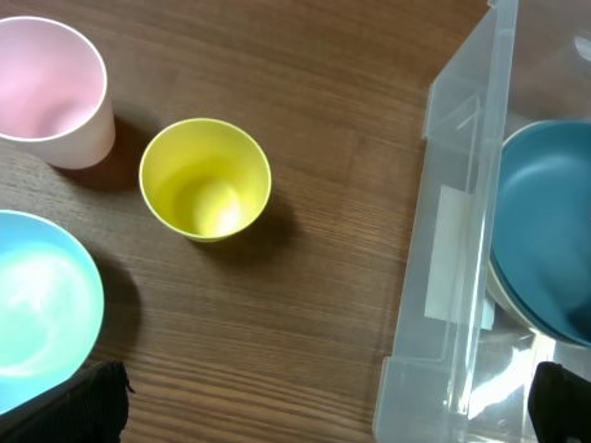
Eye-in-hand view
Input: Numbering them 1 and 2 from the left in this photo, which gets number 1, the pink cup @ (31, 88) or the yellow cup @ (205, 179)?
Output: the pink cup
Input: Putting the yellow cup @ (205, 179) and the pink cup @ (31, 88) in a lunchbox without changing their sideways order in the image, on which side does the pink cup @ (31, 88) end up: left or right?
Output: left
